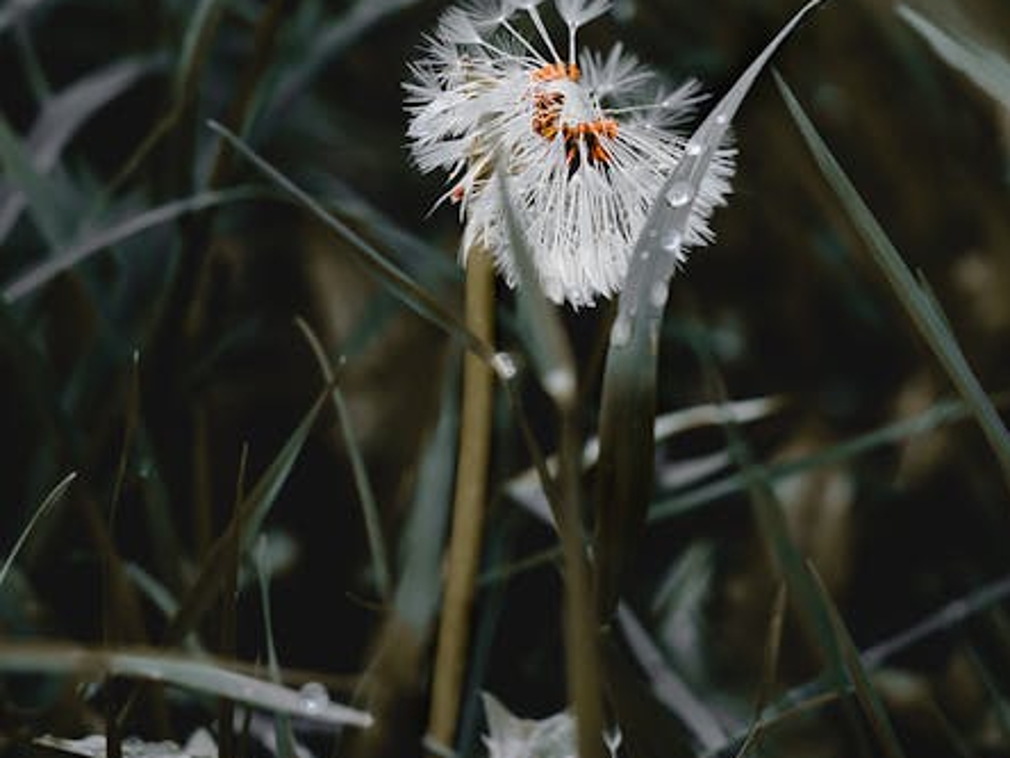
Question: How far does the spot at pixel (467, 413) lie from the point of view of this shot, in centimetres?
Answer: 28.4 cm.

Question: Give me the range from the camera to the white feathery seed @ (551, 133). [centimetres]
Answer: 27.3 cm.

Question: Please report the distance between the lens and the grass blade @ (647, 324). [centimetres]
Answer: 25.3 cm.

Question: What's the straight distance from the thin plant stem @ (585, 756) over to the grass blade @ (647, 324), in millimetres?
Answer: 52 mm.

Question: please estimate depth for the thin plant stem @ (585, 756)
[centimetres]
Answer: 23.0 cm.

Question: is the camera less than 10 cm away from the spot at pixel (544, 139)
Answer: No.

